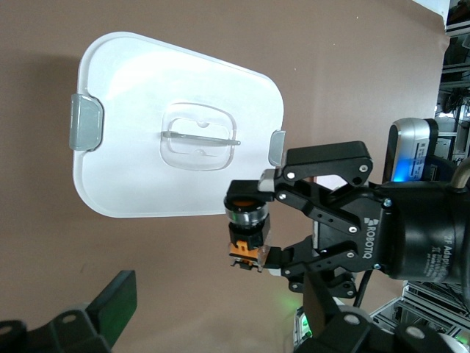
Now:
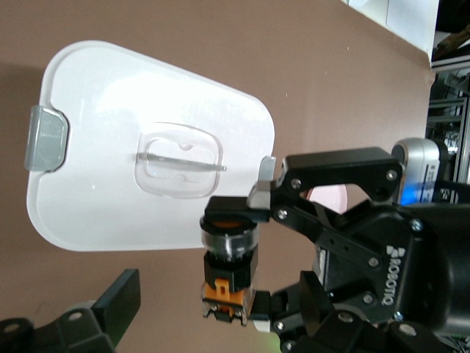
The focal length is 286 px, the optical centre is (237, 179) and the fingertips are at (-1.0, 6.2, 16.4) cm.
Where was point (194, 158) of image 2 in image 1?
[211, 134]
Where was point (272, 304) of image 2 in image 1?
[282, 256]
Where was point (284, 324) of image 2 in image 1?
[291, 271]
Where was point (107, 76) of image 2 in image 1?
[133, 63]
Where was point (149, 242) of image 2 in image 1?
[177, 209]
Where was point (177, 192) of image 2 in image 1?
[197, 165]
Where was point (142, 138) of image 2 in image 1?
[165, 118]
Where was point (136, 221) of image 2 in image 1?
[164, 191]
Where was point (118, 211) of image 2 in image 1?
[148, 183]
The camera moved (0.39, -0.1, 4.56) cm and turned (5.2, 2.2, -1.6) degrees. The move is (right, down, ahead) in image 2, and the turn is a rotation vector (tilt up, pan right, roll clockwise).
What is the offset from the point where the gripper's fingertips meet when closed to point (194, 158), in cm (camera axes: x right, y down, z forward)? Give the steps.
Same point in image 1: (211, 134)
Lens distortion: small
Corrected for the turn = (211, 134) rotated by (-5.2, -2.2, 1.6) degrees = (201, 159)
Parallax in x = 201 - 194 = 7 px, too small to triangulate
Depth by eye: about 39.0 cm
Right of the camera = (x - centre x) * depth / focal length = (194 - 237) * 39.0 / 286 = -5.9 cm
Down from the camera = (y - centre y) * depth / focal length = (158 - 179) * 39.0 / 286 = -2.9 cm
From the fingertips = (right, down, depth) - fingertips = (-5.9, -2.9, 39.0) - (-1.0, 6.2, 16.4) = (-4.9, -9.1, 22.6) cm
Between the fingers? no
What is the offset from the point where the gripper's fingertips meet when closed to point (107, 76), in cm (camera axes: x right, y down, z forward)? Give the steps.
Same point in image 1: (133, 63)
Lens distortion: small
Corrected for the turn = (133, 63) rotated by (-5.2, -2.2, 1.6) degrees = (127, 88)
Parallax in x = 127 - 107 = 20 px
Pixels from centre = 127 - 237 = -110 px
Depth = (focal length * move right - pixels from centre * move ahead) / parallax = (286 * 0.39 - (-110) * 4.56) / 20 = (111.54 - (-501.6)) / 20 = 613.14 / 20 = 30.7 cm
Right of the camera: about -14.1 cm
Down from the camera: about -11.2 cm
From the fingertips = (right, down, depth) - fingertips = (-14.1, -11.2, 30.7) - (-1.0, 6.2, 16.4) = (-13.1, -17.4, 14.3) cm
Between the fingers? no
